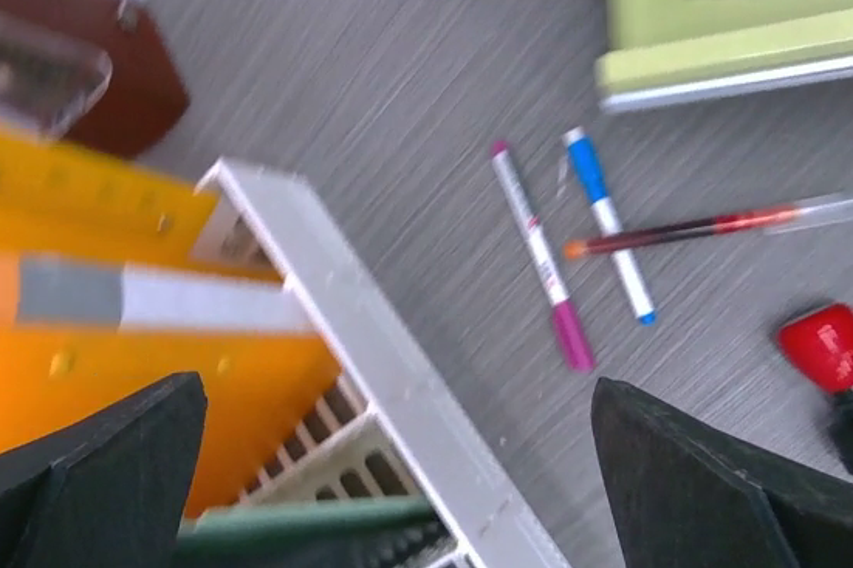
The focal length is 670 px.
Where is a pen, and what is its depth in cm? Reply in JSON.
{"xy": [573, 344], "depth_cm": 37.6}
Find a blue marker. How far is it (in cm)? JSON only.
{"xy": [582, 155], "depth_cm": 36.6}
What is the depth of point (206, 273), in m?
0.39
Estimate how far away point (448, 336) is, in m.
0.42
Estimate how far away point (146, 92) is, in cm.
45.8
